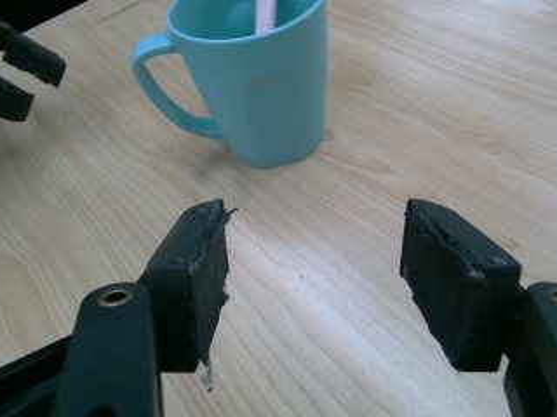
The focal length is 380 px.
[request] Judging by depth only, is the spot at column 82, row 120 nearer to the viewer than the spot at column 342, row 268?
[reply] no
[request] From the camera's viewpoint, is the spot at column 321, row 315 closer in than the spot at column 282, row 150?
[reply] yes
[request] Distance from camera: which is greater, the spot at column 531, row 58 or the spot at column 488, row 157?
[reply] the spot at column 531, row 58
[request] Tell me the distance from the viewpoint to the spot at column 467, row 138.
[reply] 25.2 centimeters
